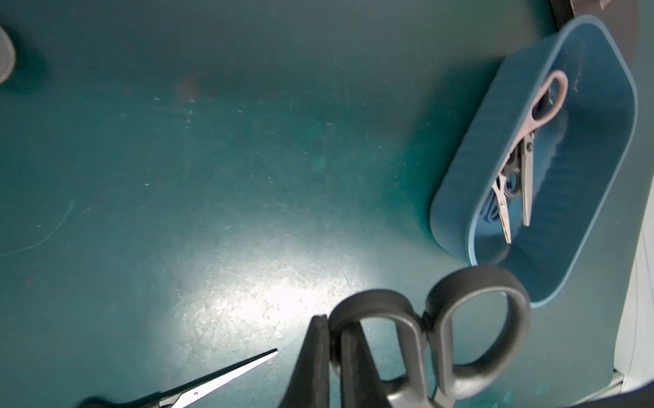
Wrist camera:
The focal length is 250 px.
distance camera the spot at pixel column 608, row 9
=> Somewhere near 271mm.
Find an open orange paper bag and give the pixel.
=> No open orange paper bag in view, so I can't say.
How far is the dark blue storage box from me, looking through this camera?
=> Roughly 235mm from the viewpoint.
